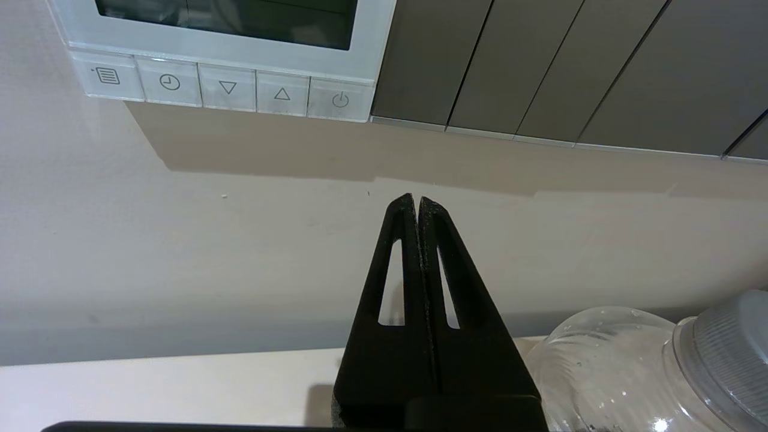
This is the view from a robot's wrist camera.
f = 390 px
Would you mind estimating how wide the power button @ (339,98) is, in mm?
Roughly 13 mm.
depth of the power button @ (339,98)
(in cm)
I'd say 12.6 cm.
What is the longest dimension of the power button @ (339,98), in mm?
About 20 mm, I think.
